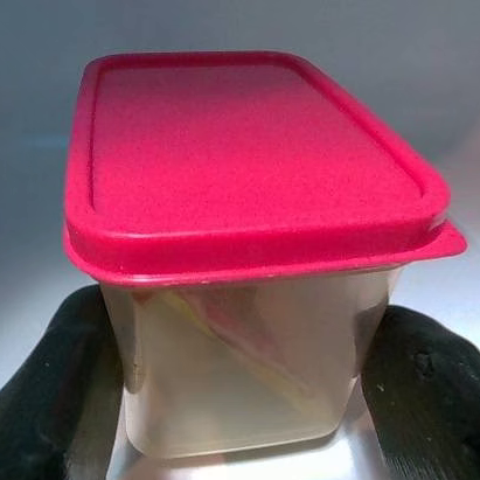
Width of the pink-lidded container near (x=248, y=213) please. (Unit: cm)
approximately 5.8 centimeters
how long is the thing, the pink-lidded container near (x=248, y=213)
(Unit: cm)
approximately 9.9 centimeters
Give me the depth of the pink-lidded container near (x=248, y=213). (Unit: cm)
approximately 7.2 centimeters
